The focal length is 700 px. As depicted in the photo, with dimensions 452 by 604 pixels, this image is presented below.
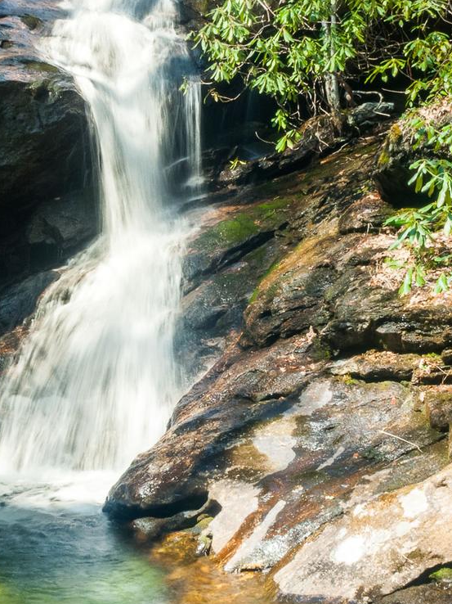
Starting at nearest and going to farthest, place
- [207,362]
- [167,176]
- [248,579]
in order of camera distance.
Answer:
1. [248,579]
2. [207,362]
3. [167,176]

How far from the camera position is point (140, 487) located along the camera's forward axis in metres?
6.63

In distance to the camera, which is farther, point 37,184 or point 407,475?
point 37,184

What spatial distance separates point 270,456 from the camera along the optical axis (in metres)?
6.43

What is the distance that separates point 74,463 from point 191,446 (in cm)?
252

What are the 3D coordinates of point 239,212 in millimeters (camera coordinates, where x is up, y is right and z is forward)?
(1428, 215, 11088)

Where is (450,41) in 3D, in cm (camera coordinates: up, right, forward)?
(369, 317, 991)

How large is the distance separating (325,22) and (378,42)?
3.01m

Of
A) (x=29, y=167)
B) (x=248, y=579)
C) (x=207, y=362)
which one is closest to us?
(x=248, y=579)

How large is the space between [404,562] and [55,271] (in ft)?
25.7

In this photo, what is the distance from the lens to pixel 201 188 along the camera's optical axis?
1267cm

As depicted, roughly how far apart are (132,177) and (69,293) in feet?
8.29

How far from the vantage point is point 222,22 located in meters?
8.45

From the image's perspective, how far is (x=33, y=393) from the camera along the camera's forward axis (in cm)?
942

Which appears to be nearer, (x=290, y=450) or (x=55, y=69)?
(x=290, y=450)

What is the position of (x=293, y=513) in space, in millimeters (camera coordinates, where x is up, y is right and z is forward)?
(-1683, 531, 5665)

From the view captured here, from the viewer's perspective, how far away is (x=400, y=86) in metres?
12.2

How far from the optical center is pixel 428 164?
5.18 metres

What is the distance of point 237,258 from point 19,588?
5.72 meters

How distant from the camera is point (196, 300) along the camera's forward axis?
9.60 m

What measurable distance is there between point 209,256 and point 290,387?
3.57 m

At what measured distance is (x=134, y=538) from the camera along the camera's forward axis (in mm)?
6336

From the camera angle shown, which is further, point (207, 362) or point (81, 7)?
point (81, 7)
